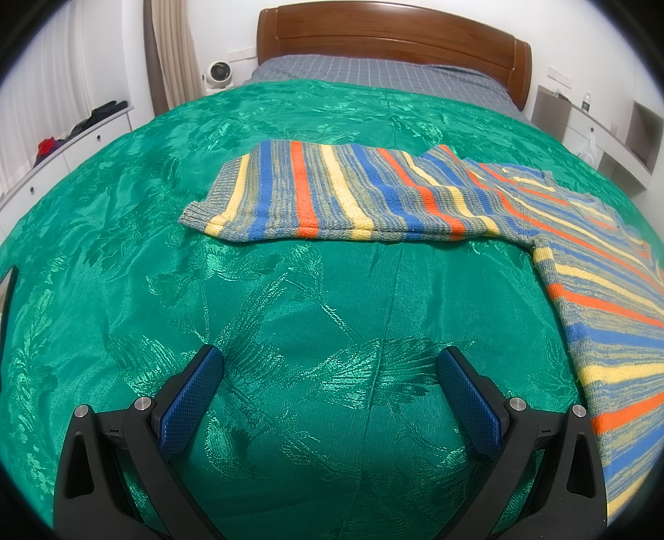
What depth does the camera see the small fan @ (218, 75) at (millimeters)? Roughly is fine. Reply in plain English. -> The depth of the small fan @ (218, 75) is 1269 millimetres.
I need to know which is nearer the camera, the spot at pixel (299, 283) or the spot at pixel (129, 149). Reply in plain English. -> Between the spot at pixel (299, 283) and the spot at pixel (129, 149), the one more in the foreground is the spot at pixel (299, 283).
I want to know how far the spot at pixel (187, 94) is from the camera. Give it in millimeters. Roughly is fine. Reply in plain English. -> The range from the camera to the spot at pixel (187, 94) is 1332 millimetres.
